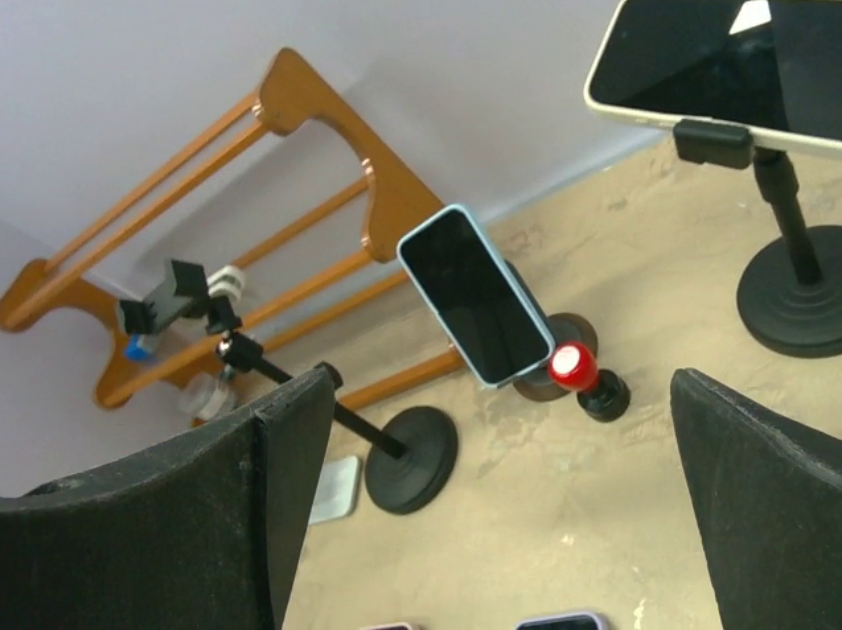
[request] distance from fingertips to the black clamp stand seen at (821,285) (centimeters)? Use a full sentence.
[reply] The straight-line distance between the gripper tips and the black clamp stand seen at (821,285) is 35.2 centimeters.
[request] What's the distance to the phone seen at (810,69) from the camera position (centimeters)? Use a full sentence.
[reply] The z-distance from the camera to the phone seen at (810,69) is 25.1 centimeters.
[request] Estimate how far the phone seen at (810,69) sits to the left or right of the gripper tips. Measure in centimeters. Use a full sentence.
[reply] The horizontal offset in the image from the tool tip to the phone seen at (810,69) is 13.5 centimeters to the right.
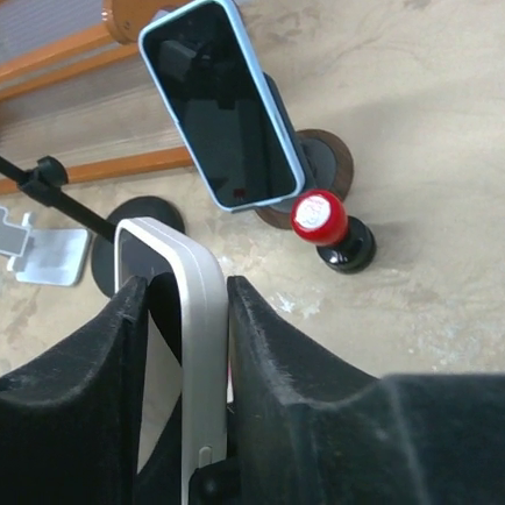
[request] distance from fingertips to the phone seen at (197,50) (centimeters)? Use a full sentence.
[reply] The straight-line distance between the gripper tips and the phone seen at (197,50) is 23.5 centimeters.
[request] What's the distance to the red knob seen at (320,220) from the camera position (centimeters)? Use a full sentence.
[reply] The z-distance from the camera to the red knob seen at (320,220) is 32.7 centimeters.
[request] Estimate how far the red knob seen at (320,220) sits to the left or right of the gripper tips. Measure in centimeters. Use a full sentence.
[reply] The horizontal offset in the image from the tool tip to the red knob seen at (320,220) is 8.3 centimeters to the right.
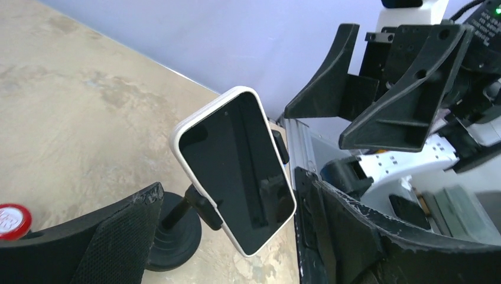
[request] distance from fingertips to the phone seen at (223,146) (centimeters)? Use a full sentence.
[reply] The straight-line distance between the gripper tips and the phone seen at (223,146) is 4.8 centimeters.
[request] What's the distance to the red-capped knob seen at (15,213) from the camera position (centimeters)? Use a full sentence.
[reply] The z-distance from the camera to the red-capped knob seen at (15,213) is 22.6 centimeters.
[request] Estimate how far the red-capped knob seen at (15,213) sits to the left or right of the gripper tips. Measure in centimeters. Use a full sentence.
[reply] The horizontal offset in the image from the tool tip to the red-capped knob seen at (15,213) is 20.7 centimeters to the left.
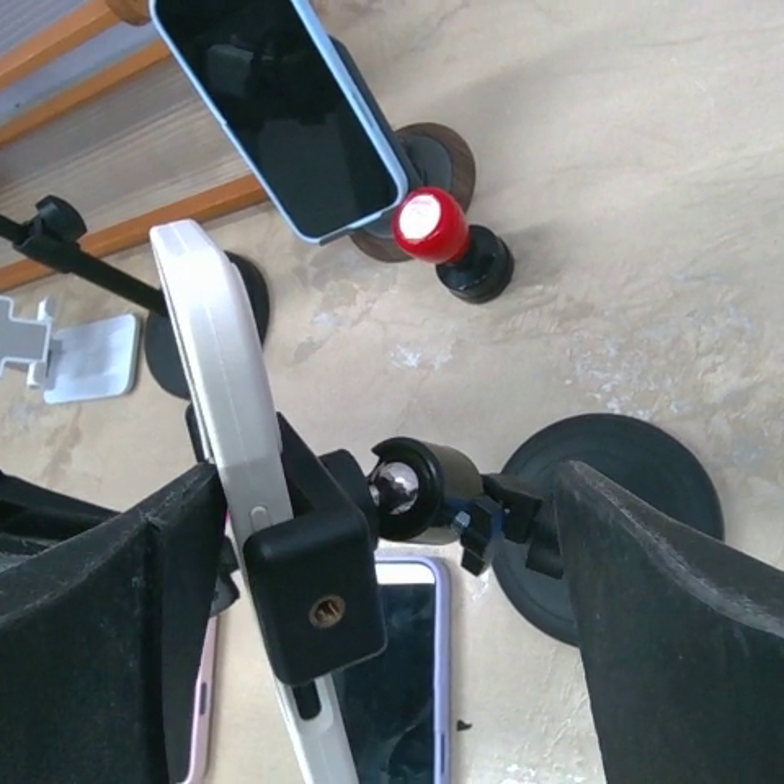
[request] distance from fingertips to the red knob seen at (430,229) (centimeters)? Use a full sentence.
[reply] The straight-line distance between the gripper tips and the red knob seen at (430,229) is 22.3 centimeters.
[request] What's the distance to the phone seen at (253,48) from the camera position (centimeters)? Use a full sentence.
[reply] The z-distance from the camera to the phone seen at (253,48) is 35.1 centimeters.
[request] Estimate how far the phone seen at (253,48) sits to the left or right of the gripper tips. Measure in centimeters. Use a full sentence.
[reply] The horizontal offset in the image from the tool tip to the phone seen at (253,48) is 7.0 centimeters to the left.
